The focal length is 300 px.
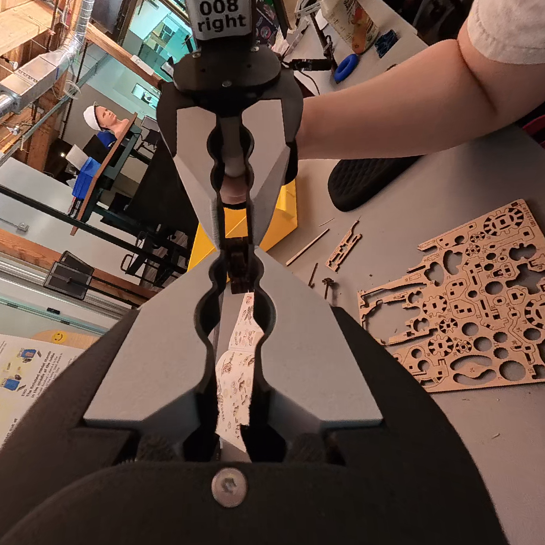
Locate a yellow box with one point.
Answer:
(276, 226)

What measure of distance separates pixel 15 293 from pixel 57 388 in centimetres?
473.6

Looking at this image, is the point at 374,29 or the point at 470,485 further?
the point at 374,29

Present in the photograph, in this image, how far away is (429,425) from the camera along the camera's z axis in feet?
0.218

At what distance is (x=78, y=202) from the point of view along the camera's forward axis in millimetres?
2357

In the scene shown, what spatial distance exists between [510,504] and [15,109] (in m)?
5.628

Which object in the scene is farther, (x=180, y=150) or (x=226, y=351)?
(x=226, y=351)

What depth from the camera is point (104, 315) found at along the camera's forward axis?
4061 millimetres

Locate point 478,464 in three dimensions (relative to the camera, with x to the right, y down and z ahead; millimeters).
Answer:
(156, 148, 249)

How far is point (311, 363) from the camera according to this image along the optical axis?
7.8 cm

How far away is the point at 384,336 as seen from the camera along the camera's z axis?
35.8 centimetres

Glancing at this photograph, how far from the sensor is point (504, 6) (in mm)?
254

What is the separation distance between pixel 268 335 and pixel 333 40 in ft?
3.982

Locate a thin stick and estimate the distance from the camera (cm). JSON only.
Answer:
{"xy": [306, 247], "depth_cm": 55.0}

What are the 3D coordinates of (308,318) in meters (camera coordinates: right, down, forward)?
(0.010, 0.014, 0.093)

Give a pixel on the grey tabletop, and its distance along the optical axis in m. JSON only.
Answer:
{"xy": [501, 462], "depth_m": 0.241}

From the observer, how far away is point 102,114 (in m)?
2.689

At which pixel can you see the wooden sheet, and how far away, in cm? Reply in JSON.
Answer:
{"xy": [485, 311], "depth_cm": 29.2}

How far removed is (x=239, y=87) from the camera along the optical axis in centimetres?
19.1

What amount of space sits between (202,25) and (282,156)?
4.49 inches

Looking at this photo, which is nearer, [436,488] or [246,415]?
[436,488]

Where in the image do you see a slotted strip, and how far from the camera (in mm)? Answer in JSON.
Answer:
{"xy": [343, 251], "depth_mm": 473}
